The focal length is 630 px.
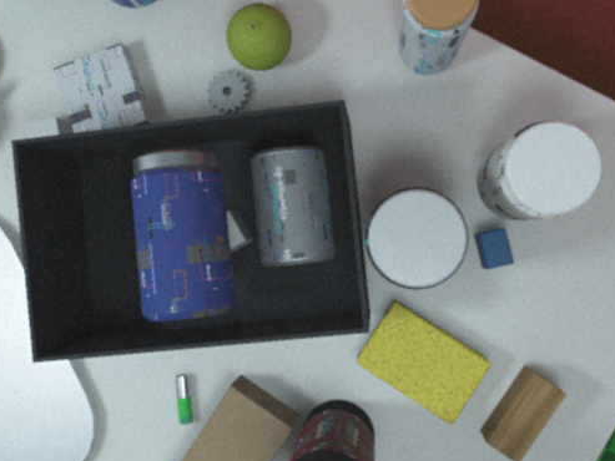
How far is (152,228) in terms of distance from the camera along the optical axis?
0.529 m

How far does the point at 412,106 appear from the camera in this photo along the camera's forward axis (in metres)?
0.647

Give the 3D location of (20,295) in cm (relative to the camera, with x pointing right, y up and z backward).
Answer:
(-31.1, -7.1, -69.2)

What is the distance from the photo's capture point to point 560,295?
24.81 inches

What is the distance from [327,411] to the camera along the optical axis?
61.4 centimetres

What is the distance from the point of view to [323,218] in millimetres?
597

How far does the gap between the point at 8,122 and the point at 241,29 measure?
0.950 feet

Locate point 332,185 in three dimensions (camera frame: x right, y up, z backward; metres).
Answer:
(0.026, 0.048, -0.653)

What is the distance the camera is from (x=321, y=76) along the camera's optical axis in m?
0.658

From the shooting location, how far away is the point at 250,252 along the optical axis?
0.663 m

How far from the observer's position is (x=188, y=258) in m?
0.525

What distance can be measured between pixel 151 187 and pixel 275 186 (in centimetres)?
11.6

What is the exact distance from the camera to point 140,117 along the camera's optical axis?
0.654 metres

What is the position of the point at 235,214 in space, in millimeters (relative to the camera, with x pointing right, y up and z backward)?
(-73, 16, -643)
